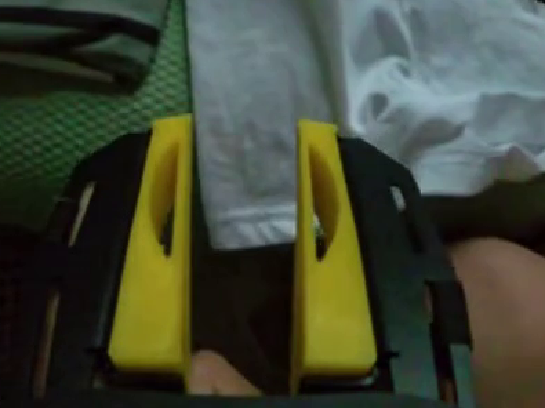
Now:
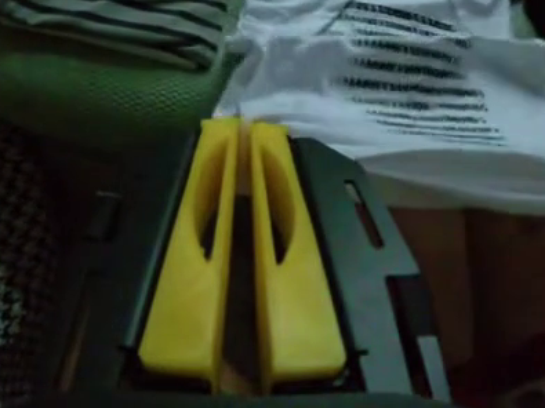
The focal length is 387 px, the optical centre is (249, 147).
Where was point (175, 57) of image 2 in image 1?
[74, 65]
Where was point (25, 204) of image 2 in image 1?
out of view
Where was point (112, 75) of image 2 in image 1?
out of view
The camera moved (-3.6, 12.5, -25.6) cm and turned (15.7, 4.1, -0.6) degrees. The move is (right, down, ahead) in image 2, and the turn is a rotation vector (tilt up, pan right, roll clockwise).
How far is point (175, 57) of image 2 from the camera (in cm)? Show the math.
In image 1: (74, 65)
Lens distortion: too large to triangulate
Depth ≈ 48.7 cm
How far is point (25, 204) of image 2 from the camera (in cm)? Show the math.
In image 1: out of view, so can't triangulate
Depth ≈ 55.7 cm
